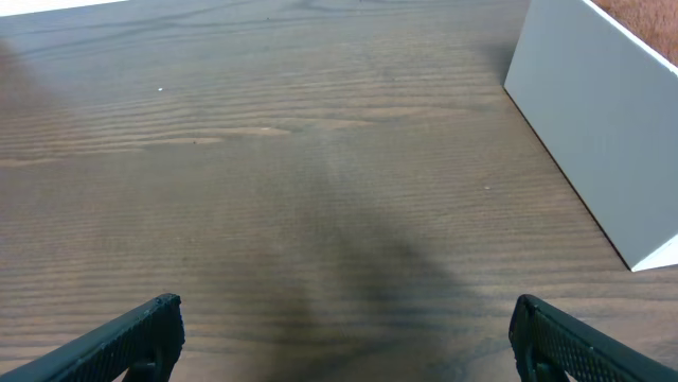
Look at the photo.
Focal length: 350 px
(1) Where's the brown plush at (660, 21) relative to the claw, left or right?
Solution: right
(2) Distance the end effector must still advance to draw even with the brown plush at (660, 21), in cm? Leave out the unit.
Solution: 15.1
